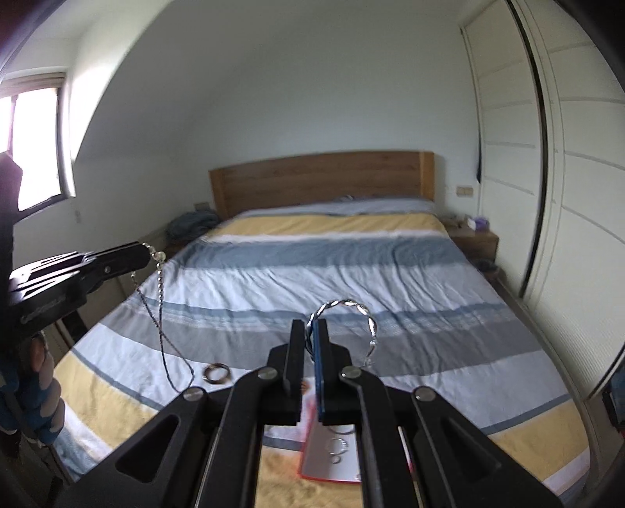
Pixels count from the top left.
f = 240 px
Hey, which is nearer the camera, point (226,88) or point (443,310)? Point (443,310).
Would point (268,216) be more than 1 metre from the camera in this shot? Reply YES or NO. YES.
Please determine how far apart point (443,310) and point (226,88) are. 2.21 metres.
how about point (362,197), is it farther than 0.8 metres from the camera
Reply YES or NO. YES.
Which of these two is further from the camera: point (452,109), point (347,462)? Point (452,109).
